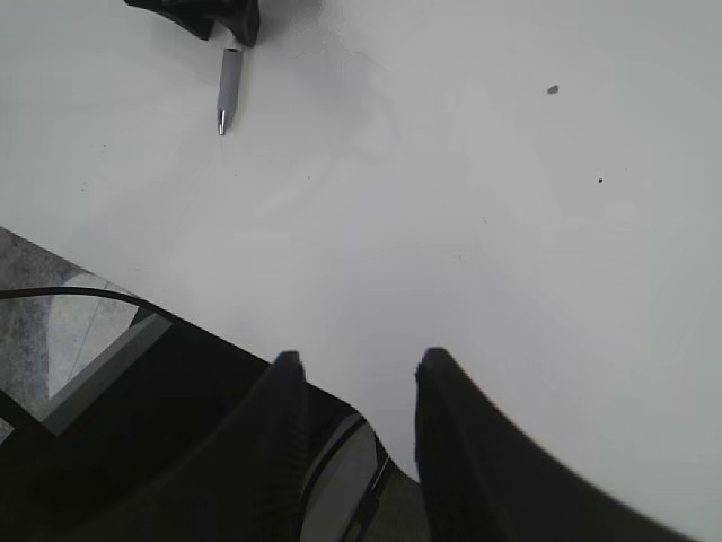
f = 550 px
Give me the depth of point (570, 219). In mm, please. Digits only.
347

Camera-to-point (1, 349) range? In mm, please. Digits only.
1179

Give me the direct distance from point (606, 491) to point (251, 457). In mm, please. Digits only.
334

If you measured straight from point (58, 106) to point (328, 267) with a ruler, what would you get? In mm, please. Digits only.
224

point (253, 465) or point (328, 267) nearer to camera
point (253, 465)

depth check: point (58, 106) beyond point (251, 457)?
Yes.

